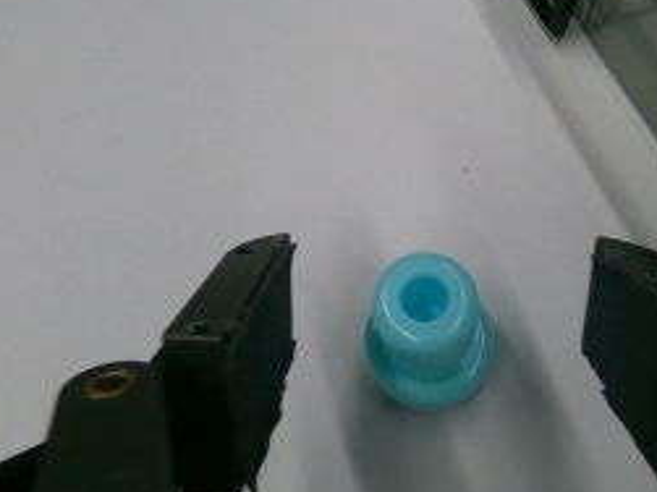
the spot at pixel (490, 459) depth value: 11.5 cm
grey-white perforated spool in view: no
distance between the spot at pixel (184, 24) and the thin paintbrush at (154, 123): no thin paintbrush in this image
